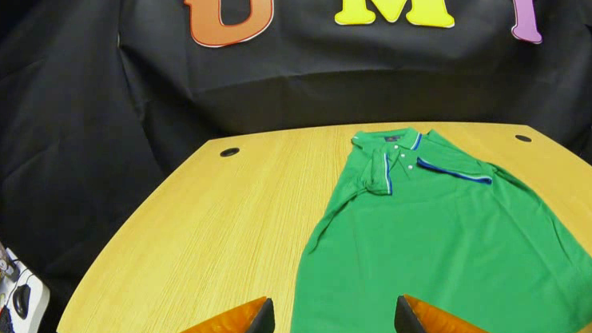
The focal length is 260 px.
Estimate how far from the lens the green polo shirt at x=436, y=252 is. Answer: 24.6 centimeters.
Under 20 centimeters from the camera, the chest at x=425, y=218? Answer: No.
please estimate depth for the wooden table at x=212, y=228 Answer: 37.4 centimeters.
